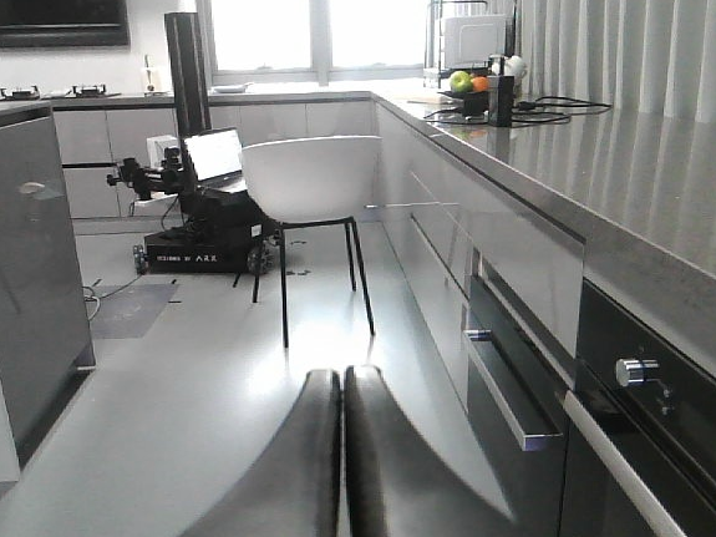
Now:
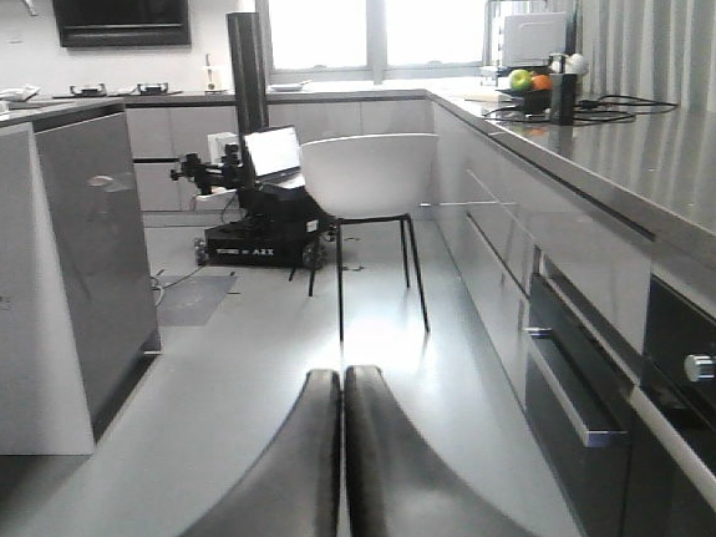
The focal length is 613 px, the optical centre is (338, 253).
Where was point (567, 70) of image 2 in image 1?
[506, 72]
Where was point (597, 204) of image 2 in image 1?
[532, 208]
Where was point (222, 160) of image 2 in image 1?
[162, 164]
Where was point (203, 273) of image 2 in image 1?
[143, 282]
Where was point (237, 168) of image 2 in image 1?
[177, 173]
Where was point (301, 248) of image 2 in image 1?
[246, 253]
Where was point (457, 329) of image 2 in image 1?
[404, 332]
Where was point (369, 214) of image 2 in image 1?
[313, 218]
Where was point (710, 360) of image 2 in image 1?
[639, 364]
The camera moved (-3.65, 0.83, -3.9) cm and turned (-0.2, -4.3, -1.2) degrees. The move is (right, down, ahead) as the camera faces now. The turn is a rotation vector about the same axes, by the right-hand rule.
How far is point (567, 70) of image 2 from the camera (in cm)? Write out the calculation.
Match in image 1: (506, 72)
Lens distortion: small
Corrected for the turn = (506, 72) rotated by (0.2, 4.3, 1.2) degrees = (561, 69)
Shift in x = 561 - 567 = -6 px, too small to triangulate
Depth by eye ≈ 231.7 cm
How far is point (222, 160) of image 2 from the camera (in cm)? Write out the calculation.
Match in image 1: (162, 164)
Lens distortion: small
Corrected for the turn = (162, 164) rotated by (0.2, 4.3, 1.2) degrees = (213, 160)
Shift in x = 213 - 222 = -9 px, too small to triangulate
Depth by eye ≈ 330.0 cm
